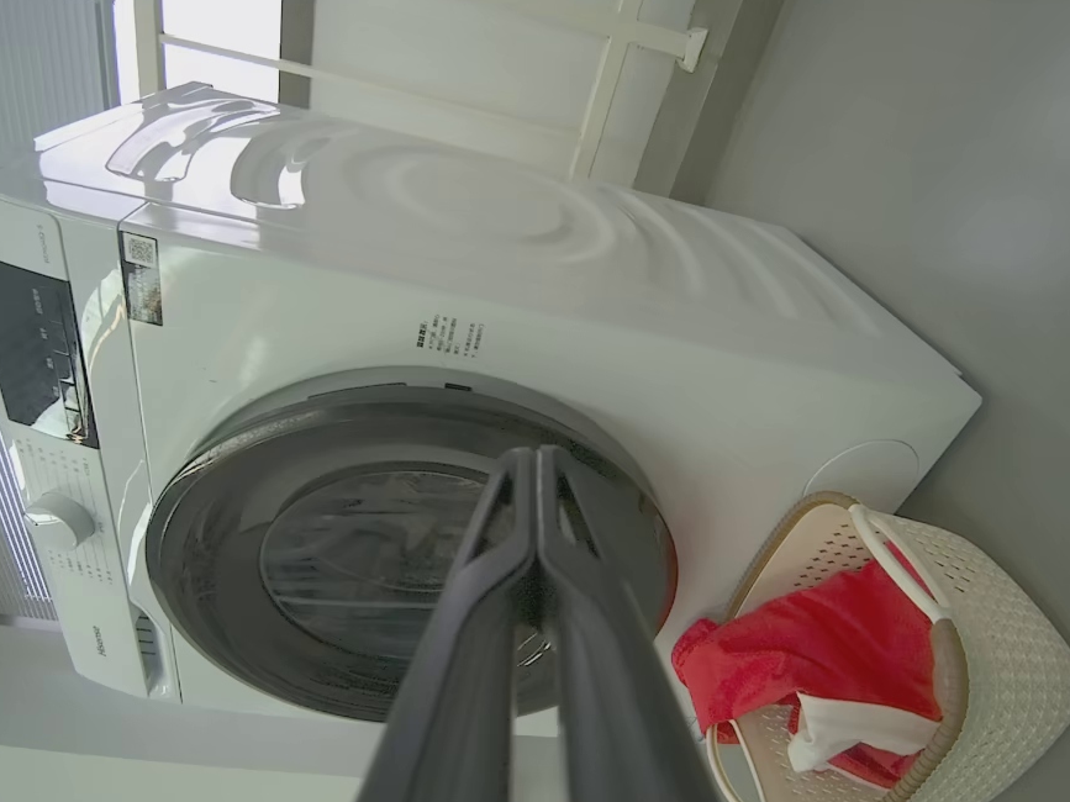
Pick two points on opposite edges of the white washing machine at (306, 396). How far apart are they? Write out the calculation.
True span: about 88.2 cm
Opposite edges: (16, 462), (842, 277)
Span in the image = sqrt((842 - 16)^2 + (462 - 277)^2) = 846 px
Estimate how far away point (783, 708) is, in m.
0.601
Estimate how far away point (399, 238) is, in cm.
50.4
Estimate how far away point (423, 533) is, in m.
0.546
